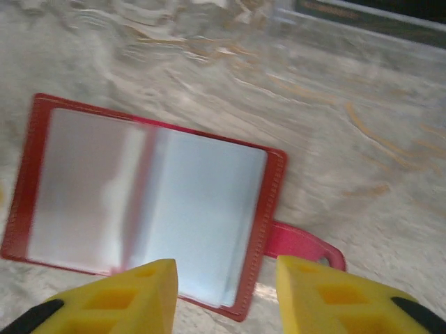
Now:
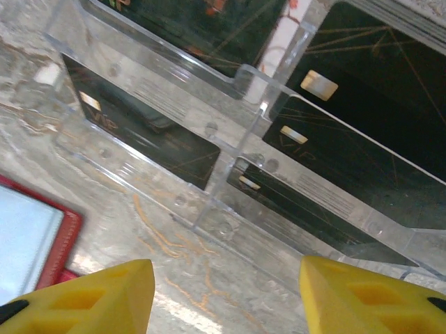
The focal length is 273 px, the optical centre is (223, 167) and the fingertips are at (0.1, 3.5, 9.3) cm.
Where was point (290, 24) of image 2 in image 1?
out of view
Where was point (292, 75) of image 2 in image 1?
out of view
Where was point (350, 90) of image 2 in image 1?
out of view
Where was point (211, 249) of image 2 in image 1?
out of view
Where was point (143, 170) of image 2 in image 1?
[352, 72]
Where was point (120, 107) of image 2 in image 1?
out of view
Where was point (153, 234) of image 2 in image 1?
[382, 147]
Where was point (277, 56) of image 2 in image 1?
out of view
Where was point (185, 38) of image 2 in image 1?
out of view
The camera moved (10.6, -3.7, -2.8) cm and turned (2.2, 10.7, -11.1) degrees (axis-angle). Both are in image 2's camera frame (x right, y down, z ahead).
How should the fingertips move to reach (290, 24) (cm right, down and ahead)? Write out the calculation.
Same point in image 1: out of view, so can't triangulate
Depth by eye ≈ 8.5 cm
Right of the camera = (x - centre x) * depth / focal length = (290 - 223) * 8.5 / 273 = 2.1 cm
Down from the camera = (y - centre y) * depth / focal length = (24 - 167) * 8.5 / 273 = -4.5 cm
From the fingertips = (right, down, depth) - fingertips = (2.1, -4.5, 8.5) - (0.1, 3.5, 9.3) = (2.0, -8.0, -0.8) cm
Would the fingertips close on that exact spot? no
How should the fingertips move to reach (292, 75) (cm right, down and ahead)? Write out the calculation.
Same point in image 1: out of view, so can't triangulate
Depth by eye ≈ 9.6 cm
Right of the camera = (x - centre x) * depth / focal length = (292 - 223) * 9.6 / 273 = 2.4 cm
Down from the camera = (y - centre y) * depth / focal length = (75 - 167) * 9.6 / 273 = -3.2 cm
From the fingertips = (right, down, depth) - fingertips = (2.4, -3.2, 9.6) - (0.1, 3.5, 9.3) = (2.3, -6.7, 0.3) cm
Would the fingertips close on that exact spot? no
